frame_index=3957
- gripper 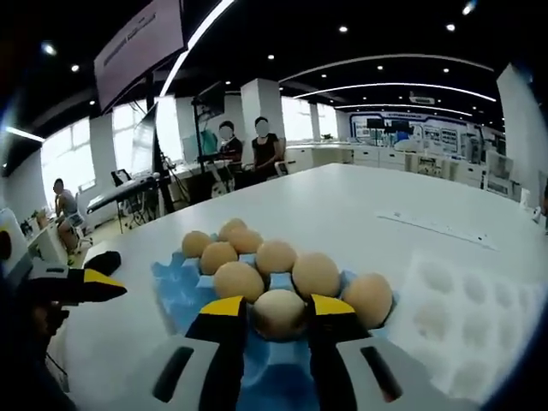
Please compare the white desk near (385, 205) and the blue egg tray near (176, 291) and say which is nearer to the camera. The blue egg tray
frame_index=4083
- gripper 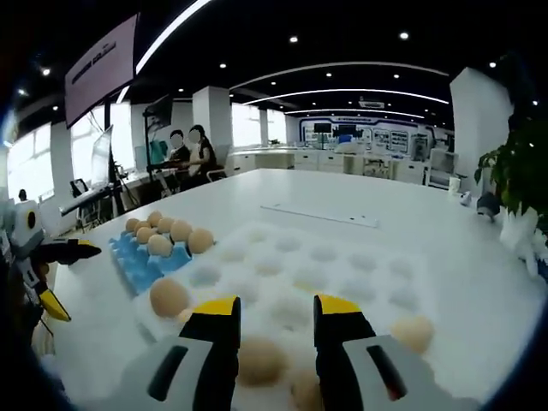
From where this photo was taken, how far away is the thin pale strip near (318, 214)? About 42.7 cm
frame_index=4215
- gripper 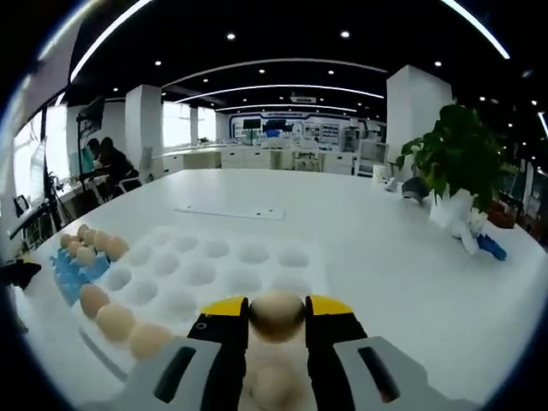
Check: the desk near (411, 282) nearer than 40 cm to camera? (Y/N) Y
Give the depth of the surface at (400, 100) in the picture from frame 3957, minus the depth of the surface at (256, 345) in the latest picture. 419.3 cm
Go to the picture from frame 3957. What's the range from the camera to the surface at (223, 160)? About 210.5 cm
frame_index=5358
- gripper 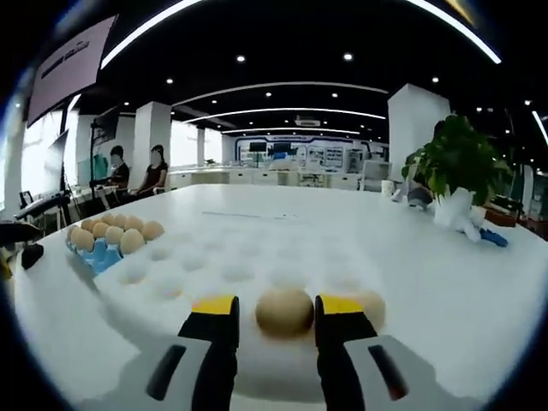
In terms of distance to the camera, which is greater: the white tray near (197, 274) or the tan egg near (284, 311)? The white tray
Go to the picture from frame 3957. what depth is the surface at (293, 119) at About 537.1 cm
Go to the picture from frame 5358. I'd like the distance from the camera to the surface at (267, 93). About 398.3 cm
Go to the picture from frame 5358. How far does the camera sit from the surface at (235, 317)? About 7.9 cm
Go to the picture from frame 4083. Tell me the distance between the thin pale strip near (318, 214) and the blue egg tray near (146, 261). About 37.4 cm
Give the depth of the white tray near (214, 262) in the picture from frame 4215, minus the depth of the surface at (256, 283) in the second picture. 3.4 cm
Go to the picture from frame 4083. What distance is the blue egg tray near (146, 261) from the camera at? About 21.4 cm
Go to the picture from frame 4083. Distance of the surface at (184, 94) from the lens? About 365.2 cm
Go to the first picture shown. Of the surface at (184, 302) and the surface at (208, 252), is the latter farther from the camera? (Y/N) Y
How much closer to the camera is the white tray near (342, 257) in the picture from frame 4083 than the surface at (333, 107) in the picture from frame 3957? 541.4 cm
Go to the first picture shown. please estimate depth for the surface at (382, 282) About 11.4 cm
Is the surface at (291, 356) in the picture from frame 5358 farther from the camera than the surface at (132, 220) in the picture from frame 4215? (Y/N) N
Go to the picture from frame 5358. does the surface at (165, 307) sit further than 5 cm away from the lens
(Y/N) Y
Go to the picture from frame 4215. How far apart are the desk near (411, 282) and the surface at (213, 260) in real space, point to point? About 29.1 cm
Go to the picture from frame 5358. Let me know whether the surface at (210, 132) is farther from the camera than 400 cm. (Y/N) Y
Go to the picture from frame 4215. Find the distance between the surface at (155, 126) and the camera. About 338.0 cm
